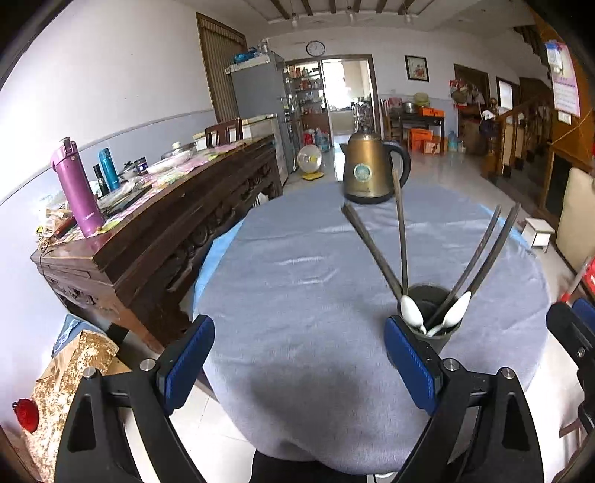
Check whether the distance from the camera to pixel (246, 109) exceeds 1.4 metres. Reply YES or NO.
YES
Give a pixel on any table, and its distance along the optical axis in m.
(297, 260), 0.47 metres
